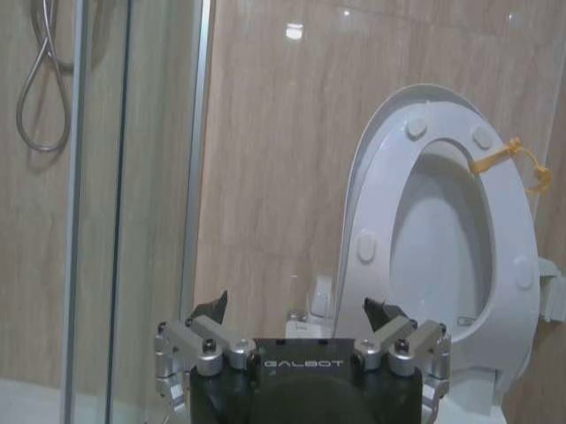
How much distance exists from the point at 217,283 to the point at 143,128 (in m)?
0.430

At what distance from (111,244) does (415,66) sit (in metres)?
0.884

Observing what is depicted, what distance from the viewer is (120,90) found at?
18.74 inches

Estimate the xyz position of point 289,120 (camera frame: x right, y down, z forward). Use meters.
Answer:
(0.019, -0.214, 0.874)

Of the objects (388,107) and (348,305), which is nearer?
(348,305)

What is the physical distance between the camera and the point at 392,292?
2.078ft

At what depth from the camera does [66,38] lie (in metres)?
0.875

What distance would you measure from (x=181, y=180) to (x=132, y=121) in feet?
1.006

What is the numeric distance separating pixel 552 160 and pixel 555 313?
34.9cm

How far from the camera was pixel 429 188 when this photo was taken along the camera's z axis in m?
0.648

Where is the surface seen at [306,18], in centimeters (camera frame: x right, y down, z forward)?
(7.1, -44.7, 86.9)

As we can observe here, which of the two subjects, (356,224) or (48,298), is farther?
(48,298)

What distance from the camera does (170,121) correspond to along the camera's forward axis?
2.305 feet

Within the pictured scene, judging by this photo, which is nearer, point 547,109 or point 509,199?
point 509,199

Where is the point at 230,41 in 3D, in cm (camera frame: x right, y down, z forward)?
(-15.9, -39.3, 86.9)

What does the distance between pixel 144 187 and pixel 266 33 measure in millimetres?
526

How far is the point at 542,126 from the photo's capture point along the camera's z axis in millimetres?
877

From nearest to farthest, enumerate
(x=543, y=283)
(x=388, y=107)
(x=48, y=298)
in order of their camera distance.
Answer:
(x=388, y=107)
(x=543, y=283)
(x=48, y=298)

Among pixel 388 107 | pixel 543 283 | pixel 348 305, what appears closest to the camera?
pixel 348 305

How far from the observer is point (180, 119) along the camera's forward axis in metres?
0.782

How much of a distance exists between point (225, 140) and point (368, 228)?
19.87 inches

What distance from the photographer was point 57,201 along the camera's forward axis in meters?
0.905

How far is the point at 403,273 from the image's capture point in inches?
25.11
